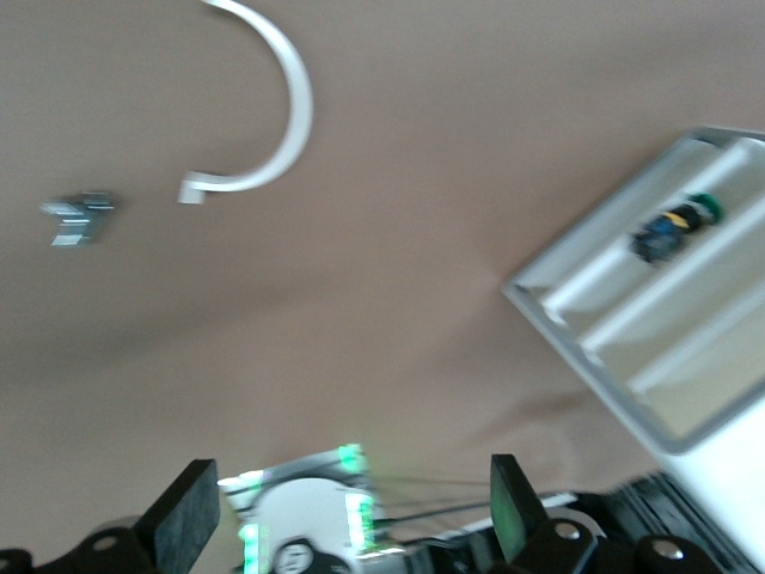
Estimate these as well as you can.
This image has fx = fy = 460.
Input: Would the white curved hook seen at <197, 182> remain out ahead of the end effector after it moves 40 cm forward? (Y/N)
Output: N.
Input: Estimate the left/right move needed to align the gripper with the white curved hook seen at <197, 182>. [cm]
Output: 16.5 left
